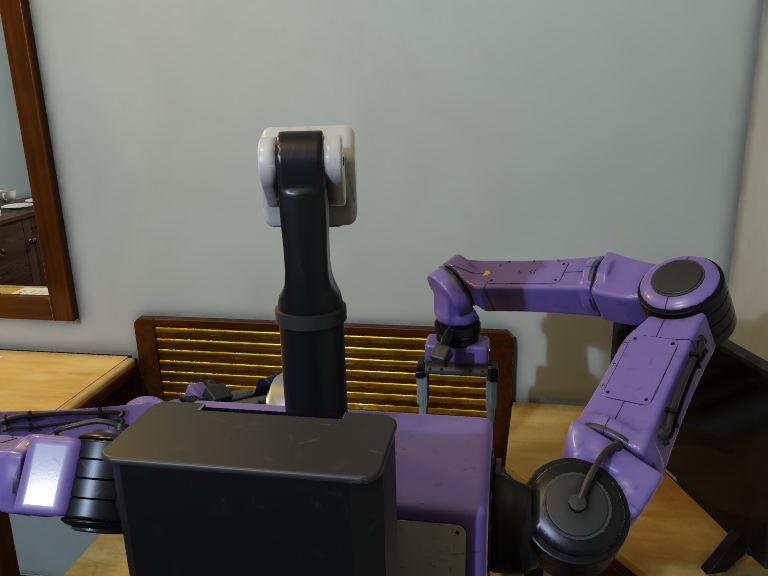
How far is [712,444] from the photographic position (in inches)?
40.82

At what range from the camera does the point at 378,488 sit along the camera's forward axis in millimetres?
468

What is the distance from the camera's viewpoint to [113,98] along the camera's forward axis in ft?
4.961

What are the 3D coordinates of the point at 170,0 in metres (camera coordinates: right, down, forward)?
(-0.438, -0.590, 1.429)

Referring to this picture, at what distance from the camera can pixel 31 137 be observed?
154.3 cm

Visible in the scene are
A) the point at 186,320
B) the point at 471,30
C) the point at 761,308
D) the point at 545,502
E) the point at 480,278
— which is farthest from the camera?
the point at 186,320

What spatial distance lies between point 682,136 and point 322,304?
0.997m

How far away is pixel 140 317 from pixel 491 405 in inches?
37.02

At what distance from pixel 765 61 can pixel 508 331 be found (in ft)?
2.265

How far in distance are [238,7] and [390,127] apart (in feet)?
1.279

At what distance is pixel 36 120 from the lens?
1.529 m

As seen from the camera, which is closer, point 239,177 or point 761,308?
point 761,308

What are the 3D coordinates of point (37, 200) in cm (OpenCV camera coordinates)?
(-78.9, -19.9, 158.6)

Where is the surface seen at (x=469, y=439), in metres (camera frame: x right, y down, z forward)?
(0.083, 0.148, 0.680)

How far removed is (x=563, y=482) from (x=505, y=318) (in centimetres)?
86.3

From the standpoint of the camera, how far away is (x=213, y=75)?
145.8 centimetres

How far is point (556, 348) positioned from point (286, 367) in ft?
3.196

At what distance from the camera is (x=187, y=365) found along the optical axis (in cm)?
165.1

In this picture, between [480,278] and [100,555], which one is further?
[100,555]

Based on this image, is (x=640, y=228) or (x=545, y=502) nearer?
(x=545, y=502)

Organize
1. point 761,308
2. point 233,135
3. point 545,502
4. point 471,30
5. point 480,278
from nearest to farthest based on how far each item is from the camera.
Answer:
point 545,502 → point 480,278 → point 761,308 → point 471,30 → point 233,135

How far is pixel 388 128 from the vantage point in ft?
4.676

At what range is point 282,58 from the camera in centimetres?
142.2
